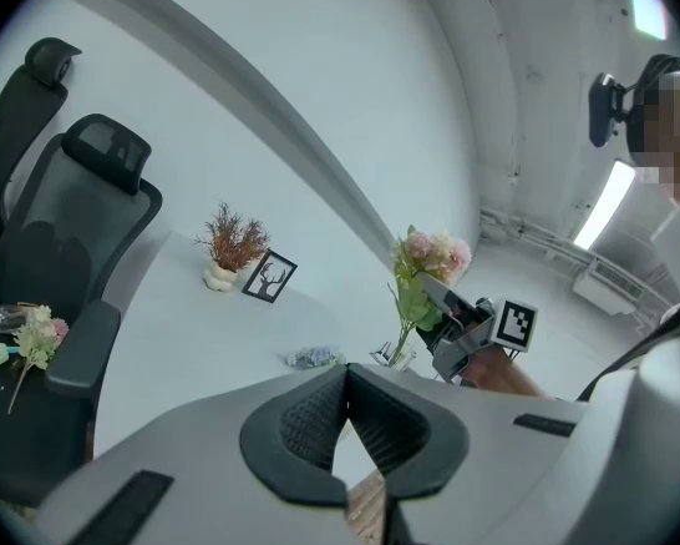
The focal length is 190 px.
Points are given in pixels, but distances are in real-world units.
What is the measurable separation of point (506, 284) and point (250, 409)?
362.5 centimetres

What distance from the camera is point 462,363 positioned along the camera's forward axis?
8.90 inches

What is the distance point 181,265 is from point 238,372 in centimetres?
43.0

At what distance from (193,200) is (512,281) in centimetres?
386.1

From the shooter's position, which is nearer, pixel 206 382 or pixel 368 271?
pixel 206 382

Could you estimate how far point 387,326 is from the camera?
7.592 ft

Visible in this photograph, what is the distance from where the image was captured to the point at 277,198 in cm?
90.0

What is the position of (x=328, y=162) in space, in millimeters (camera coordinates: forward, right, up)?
(921, -65, 584)

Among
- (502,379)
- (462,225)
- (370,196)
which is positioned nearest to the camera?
(502,379)

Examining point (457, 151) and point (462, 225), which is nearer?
point (457, 151)

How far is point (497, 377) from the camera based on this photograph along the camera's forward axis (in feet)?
0.628

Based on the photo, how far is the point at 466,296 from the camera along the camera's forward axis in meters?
2.777

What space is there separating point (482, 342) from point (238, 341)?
50.3cm

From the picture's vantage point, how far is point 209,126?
0.578m

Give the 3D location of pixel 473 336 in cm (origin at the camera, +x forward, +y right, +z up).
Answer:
(20.6, 17.5, -8.3)

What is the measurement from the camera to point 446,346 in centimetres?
24.1

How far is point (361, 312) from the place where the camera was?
1.804 meters

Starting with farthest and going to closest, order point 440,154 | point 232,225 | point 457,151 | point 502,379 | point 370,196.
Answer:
point 457,151 → point 440,154 → point 370,196 → point 232,225 → point 502,379

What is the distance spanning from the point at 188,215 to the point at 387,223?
45.11 inches

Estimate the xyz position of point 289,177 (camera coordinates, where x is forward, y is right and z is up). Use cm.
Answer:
(89.0, -25.8, 48.4)

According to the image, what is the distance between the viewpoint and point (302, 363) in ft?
1.570

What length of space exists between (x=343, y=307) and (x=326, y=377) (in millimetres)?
1523

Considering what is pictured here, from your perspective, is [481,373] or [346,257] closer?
[481,373]
